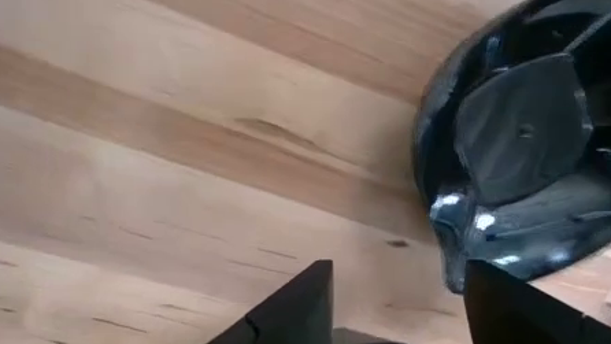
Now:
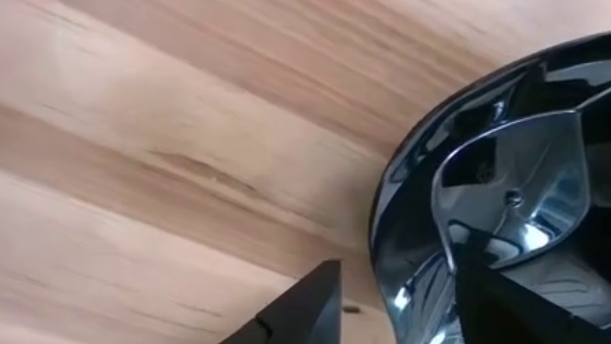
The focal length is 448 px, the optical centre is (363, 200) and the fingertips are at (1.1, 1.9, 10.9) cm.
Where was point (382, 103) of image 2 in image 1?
[412, 64]
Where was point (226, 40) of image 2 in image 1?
[289, 25]
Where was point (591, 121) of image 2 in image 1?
[581, 59]
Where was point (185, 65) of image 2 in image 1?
[260, 48]
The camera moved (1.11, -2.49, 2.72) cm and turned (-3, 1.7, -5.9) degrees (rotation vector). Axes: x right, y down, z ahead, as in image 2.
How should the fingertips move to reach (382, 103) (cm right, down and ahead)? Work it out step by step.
Same point in image 1: (412, 64)
Lens distortion: small
Without the rotation = (412, 64) rotated by (3, -1.7, 5.9) degrees = (414, 44)
Parallax in y = 44 - 103 = -59 px
Pixels from centre = 44 - 200 = -156 px
Depth = (focal length × move down - pixels from centre × move ahead) / parallax = (448 × (-2.49) - (-156) × 2.72) / (-59) = (-1115.52 - (-424.32)) / (-59) = -691.2 / (-59) = 11.7 cm
Right of the camera = (x - centre x) × depth / focal length = (382 - 363) × 11.7 / 448 = 0.5 cm
Down from the camera = (y - centre y) × depth / focal length = (103 - 200) × 11.7 / 448 = -2.5 cm
Offset = (right, down, depth) - fingertips = (0.5, -2.5, 11.7) - (1.1, 1.9, 10.9) = (-0.6, -4.4, 0.8) cm
If I closed now, would that point be between the fingertips? no
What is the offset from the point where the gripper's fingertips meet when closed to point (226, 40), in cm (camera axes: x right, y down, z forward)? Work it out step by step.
Same point in image 1: (289, 25)
Lens distortion: small
Without the rotation = (289, 25) rotated by (3, -1.7, 5.9) degrees = (294, -11)
Parallax in x = 294 - 226 = 68 px
Pixels from centre = 294 - 363 = -69 px
Depth = (focal length × move right - pixels from centre × move ahead) / parallax = (448 × 1.11 - (-69) × 2.72) / 68 = (497.28 - (-187.68)) / 68 = 684.96 / 68 = 10.1 cm
Right of the camera = (x - centre x) × depth / focal length = (226 - 363) × 10.1 / 448 = -3.1 cm
Down from the camera = (y - centre y) × depth / focal length = (40 - 200) × 10.1 / 448 = -3.6 cm
Offset = (right, down, depth) - fingertips = (-3.1, -3.6, 10.1) - (1.1, 1.9, 10.9) = (-4.2, -5.5, -0.8) cm
If I closed now, would that point be between the fingertips? no
